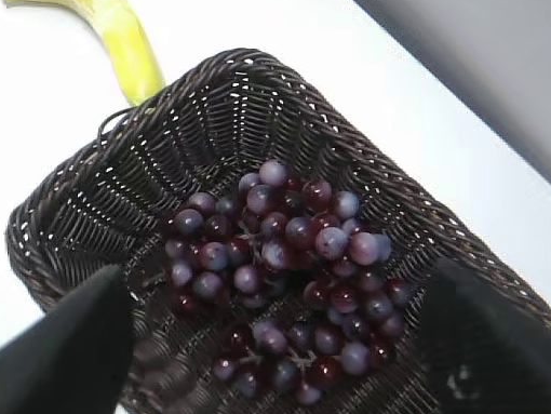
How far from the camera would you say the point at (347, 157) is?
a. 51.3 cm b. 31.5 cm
b
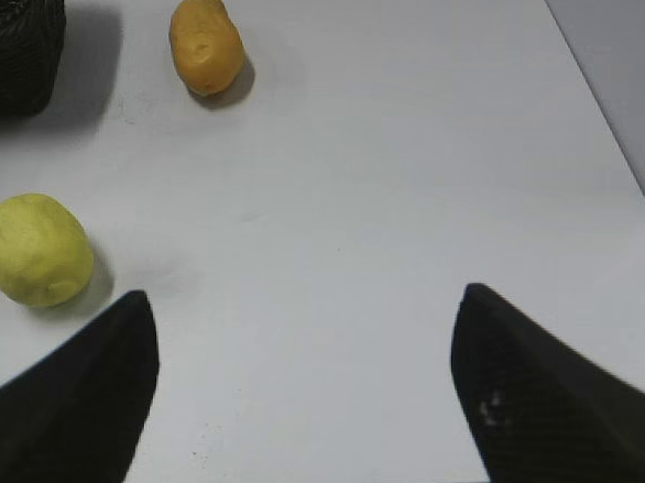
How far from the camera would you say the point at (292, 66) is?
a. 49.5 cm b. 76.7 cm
a
